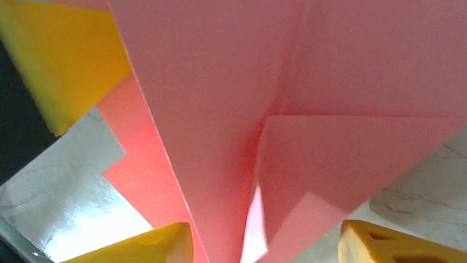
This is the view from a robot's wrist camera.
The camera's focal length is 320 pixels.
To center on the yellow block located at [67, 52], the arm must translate left.
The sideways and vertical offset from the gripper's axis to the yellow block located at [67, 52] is 5.0 cm to the left and 5.1 cm up.
